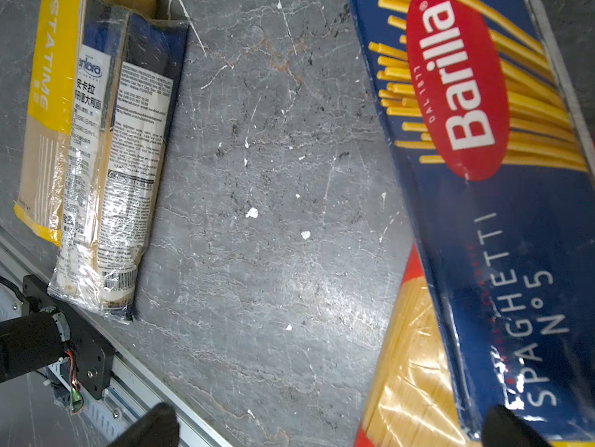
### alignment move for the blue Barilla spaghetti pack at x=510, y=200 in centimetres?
right: 6.6 centimeters, then up: 4.6 centimeters

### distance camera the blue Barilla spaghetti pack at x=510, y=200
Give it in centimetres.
approximately 12.1 centimeters

